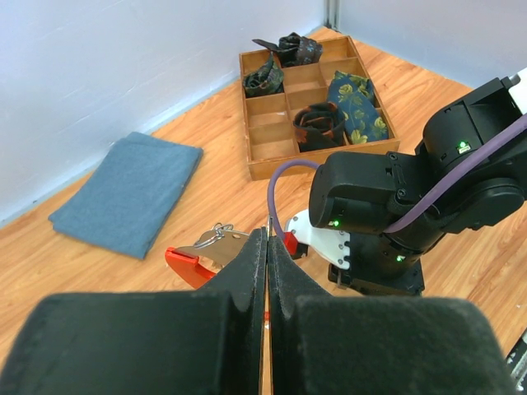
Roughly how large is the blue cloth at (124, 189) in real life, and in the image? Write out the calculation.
Physical size ≈ 23.4 cm
Edges: (93, 243), (154, 138)
Size in pixels = sqrt((154 - 93)^2 + (243 - 138)^2) = 121 px
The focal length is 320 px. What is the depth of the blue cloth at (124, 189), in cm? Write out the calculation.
Depth = focal length * physical size / size in pixels = 320 * 23.4 / 121 = 61.9 cm
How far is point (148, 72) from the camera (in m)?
0.645
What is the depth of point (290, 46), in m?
0.685
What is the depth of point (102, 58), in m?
0.573
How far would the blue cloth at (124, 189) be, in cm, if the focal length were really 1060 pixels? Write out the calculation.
Depth = focal length * physical size / size in pixels = 1060 * 23.4 / 121 = 205.0 cm
